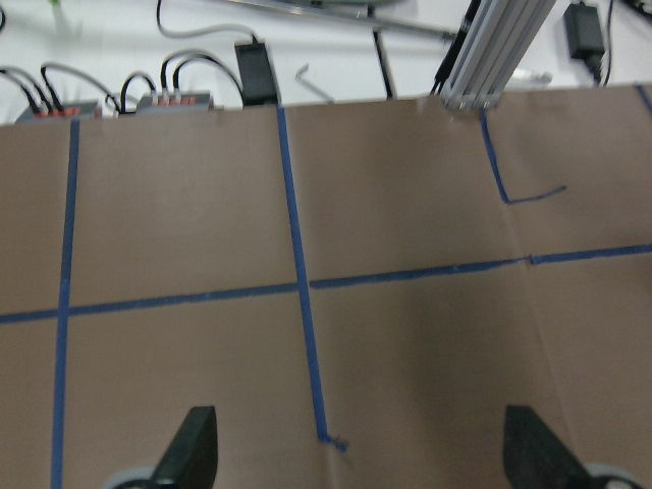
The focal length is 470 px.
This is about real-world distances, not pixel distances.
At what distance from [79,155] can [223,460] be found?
366 mm

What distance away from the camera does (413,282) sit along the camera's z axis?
0.50 meters

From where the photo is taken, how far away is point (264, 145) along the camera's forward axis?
0.55 meters

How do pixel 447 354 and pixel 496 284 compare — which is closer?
pixel 447 354

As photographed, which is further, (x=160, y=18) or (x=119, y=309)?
(x=160, y=18)

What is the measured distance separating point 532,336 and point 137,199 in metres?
0.45

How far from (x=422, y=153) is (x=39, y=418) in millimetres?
482

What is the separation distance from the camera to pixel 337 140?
56.2 cm

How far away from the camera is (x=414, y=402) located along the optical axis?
0.46 m

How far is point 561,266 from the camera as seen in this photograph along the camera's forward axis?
52.2 cm

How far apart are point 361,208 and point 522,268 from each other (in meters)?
0.19

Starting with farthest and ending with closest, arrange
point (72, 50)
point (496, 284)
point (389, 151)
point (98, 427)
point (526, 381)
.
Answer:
point (72, 50) → point (389, 151) → point (496, 284) → point (526, 381) → point (98, 427)

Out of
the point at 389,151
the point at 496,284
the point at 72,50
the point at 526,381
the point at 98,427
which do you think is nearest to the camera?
the point at 98,427

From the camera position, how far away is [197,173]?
1.753 feet

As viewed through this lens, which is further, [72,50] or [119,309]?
[72,50]

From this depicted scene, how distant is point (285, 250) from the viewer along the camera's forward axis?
50.8 cm

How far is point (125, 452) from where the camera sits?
1.402 feet

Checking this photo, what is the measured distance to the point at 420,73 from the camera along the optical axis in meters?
0.70

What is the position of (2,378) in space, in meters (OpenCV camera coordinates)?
(-0.307, 0.124, 0.443)

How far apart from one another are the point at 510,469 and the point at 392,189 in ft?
1.39

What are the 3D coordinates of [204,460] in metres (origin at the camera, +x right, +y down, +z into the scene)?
(-0.034, 0.060, 0.131)

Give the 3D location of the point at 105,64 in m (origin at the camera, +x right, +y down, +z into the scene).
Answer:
(-0.314, -0.256, 0.663)

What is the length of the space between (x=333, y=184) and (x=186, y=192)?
0.16 metres
